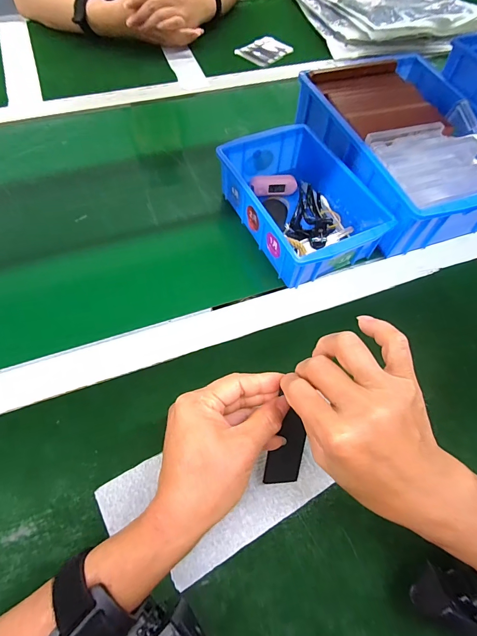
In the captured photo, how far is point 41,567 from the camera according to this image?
26.2 cm

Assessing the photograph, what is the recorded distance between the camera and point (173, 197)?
0.46 meters

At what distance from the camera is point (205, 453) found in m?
0.22

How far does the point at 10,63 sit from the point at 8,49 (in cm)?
4.4

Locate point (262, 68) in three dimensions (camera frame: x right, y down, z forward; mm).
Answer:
(44, -450, 622)

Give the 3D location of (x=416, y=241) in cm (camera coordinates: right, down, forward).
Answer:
(21.3, -9.2, 41.2)

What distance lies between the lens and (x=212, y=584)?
0.26 meters

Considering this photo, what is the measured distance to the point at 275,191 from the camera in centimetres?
45.5

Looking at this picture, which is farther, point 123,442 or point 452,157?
point 452,157

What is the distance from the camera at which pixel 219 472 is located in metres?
0.22

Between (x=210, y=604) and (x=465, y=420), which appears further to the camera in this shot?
(x=465, y=420)

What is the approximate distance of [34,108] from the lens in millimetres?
526

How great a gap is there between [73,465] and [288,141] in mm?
446

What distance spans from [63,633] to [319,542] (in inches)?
7.30

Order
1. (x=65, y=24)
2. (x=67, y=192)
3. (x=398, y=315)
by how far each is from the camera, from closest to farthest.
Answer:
(x=398, y=315), (x=67, y=192), (x=65, y=24)

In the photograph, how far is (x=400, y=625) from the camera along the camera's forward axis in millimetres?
256

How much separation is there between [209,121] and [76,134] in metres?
0.20

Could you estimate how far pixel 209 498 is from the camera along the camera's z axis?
21.1 cm

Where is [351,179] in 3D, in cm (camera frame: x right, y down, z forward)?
(13.3, -16.4, 40.7)

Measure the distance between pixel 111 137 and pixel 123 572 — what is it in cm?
52.9

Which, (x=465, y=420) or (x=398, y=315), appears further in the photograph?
(x=398, y=315)

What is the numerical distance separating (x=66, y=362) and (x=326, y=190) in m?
0.38

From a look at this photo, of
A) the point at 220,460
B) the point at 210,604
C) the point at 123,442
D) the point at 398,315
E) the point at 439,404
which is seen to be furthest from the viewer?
the point at 398,315
